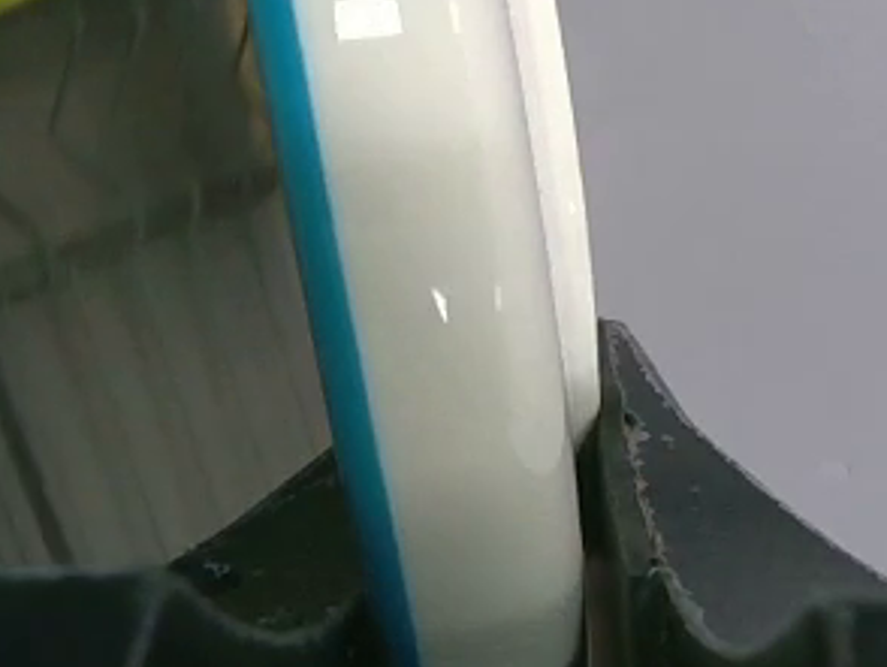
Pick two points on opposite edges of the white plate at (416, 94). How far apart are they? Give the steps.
Actual size ≈ 1.5 cm
Edges: (274, 122), (520, 75)
Size in the image = √((520 − 274)² + (122 − 75)²) = 250 px
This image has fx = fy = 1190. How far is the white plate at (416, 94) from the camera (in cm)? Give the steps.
Distance from the camera = focal length × actual size / size in the image = 1190 × 1.5 / 250 = 7.1 cm
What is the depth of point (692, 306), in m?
0.712
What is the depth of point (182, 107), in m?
0.490
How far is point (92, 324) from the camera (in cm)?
44.4
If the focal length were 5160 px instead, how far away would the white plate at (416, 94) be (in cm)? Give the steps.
Distance from the camera = focal length × actual size / size in the image = 5160 × 1.5 / 250 = 31.0 cm
